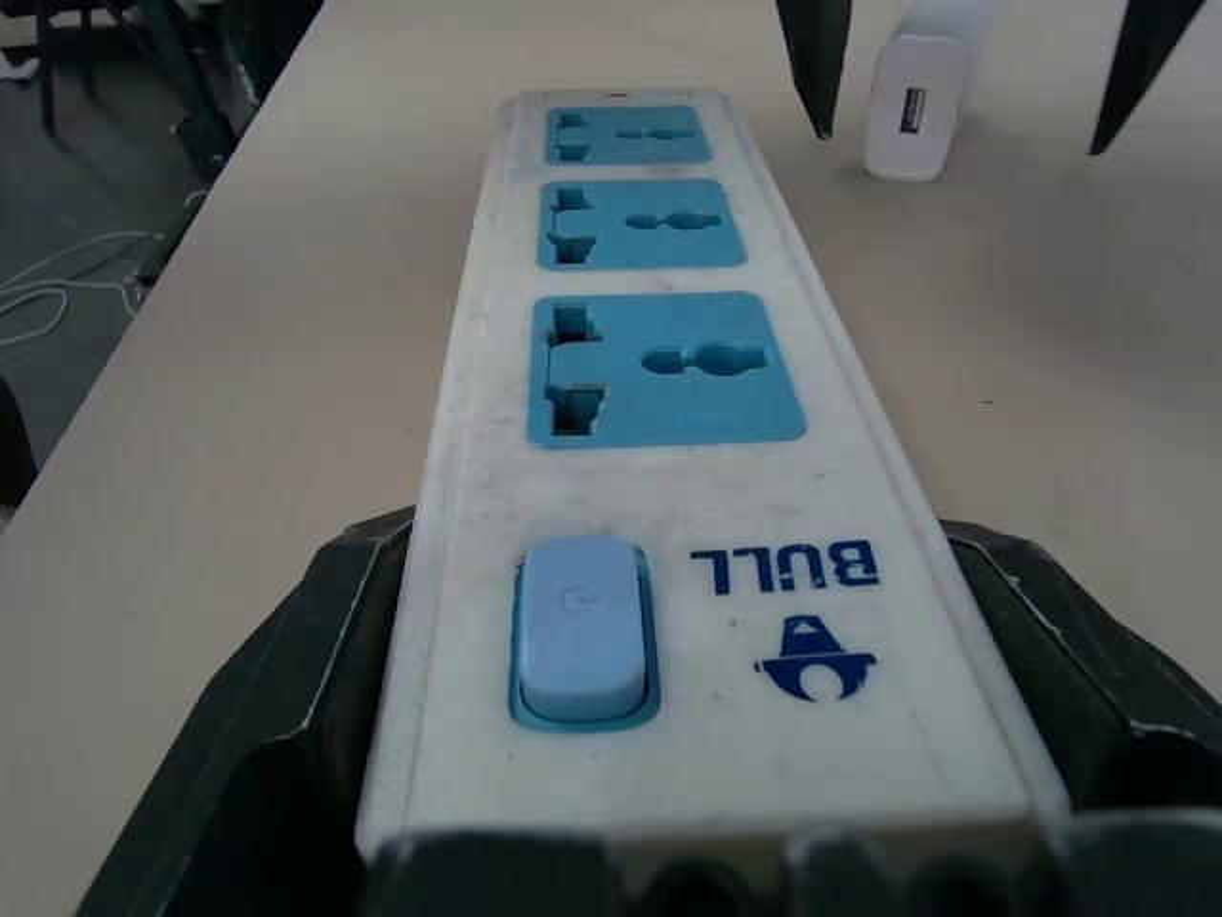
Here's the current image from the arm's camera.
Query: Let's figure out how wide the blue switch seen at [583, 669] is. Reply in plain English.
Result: A grasp on the blue switch seen at [583, 669] requires a jaw opening of about 1.1cm.
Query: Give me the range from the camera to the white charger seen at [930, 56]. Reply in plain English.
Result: Looking through the camera, the white charger seen at [930, 56] is about 18.7cm away.
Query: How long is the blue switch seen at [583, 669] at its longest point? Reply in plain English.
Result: At full length, the blue switch seen at [583, 669] measures close to 1.6cm.
